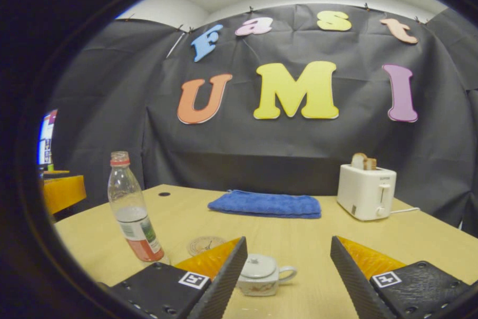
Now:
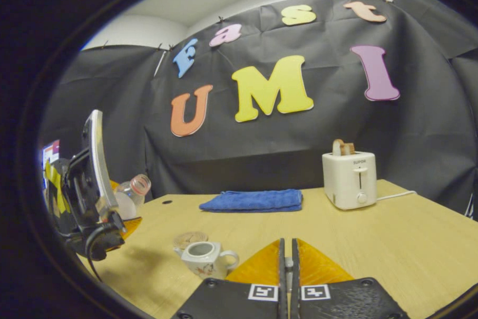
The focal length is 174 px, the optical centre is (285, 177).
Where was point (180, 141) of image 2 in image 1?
[186, 128]
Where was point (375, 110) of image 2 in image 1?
[393, 129]
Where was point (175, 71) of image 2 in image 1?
[192, 55]
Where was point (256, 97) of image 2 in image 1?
[280, 96]
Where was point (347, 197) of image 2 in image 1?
[368, 209]
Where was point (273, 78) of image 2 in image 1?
[301, 81]
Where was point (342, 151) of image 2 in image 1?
[365, 165]
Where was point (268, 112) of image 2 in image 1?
[291, 114]
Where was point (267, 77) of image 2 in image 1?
[295, 78]
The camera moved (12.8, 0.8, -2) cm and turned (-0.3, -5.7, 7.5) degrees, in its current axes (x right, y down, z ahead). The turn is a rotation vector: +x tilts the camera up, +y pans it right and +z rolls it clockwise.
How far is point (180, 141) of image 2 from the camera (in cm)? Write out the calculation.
Match in image 1: (186, 128)
Lens distortion: too large to triangulate
Depth ≈ 83.7 cm
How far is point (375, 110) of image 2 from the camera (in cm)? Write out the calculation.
Match in image 1: (393, 129)
Lens distortion: too large to triangulate
Depth ≈ 60.5 cm
